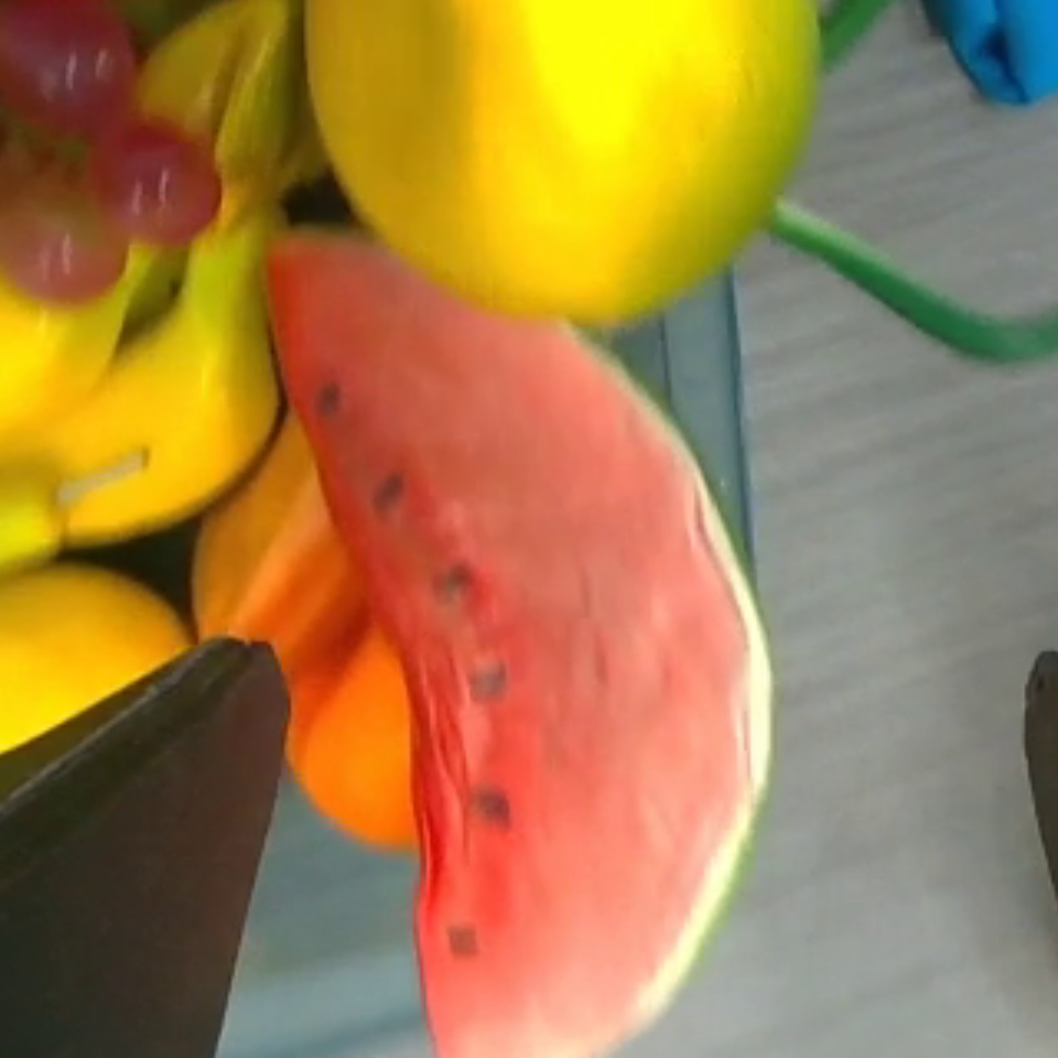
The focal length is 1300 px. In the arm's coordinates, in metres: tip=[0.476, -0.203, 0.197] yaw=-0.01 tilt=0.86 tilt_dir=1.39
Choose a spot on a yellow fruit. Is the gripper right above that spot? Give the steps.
Yellow fruit: at (563, 18)
Going straight down, the gripper lands at: (585, 622)
Offset right in the image ≈ -0.010 m
Offset up in the image ≈ 0.075 m
Image right, in the arm's axes = (cos(yaw), sin(yaw)) = (cos(-0.01), sin(-0.01)) = (1.000, -0.010)
Image up, in the arm's axes = (-sin(yaw), cos(yaw)) = (0.010, 1.000)
Move = offset right * image right + offset up * image up = -0.010 * (1.000, -0.010) + 0.075 * (0.010, 1.000) = (-0.009, 0.075) m
Target = tip + move = (0.476, -0.203) + (-0.009, 0.075) = (0.467, -0.128) m
Distance to move = sqrt((-0.009)^2 + 0.075^2) = 0.076 m
Lined up (within 0.02 m)? 0.076 >= 0.02, so no
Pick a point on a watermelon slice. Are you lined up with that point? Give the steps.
Watermelon slice: at (527, 520)
Going straight down, the gripper lands at: (585, 622)
Offset right in the image ≈ -0.009 m
Offset up in the image ≈ 0.016 m
Image right, in the arm's axes = (cos(yaw), sin(yaw)) = (cos(-0.01), sin(-0.01)) = (1.000, -0.010)
Image up, in the arm's axes = (-sin(yaw), cos(yaw)) = (0.010, 1.000)
Move = offset right * image right + offset up * image up = -0.009 * (1.000, -0.010) + 0.016 * (0.010, 1.000) = (-0.009, 0.016) m
Target = tip + move = (0.476, -0.203) + (-0.009, 0.016) = (0.467, -0.187) m
Distance to move = sqrt((-0.009)^2 + 0.016^2) = 0.018 m
Lined up (within 0.02 m)? 0.018 < 0.02, so yes
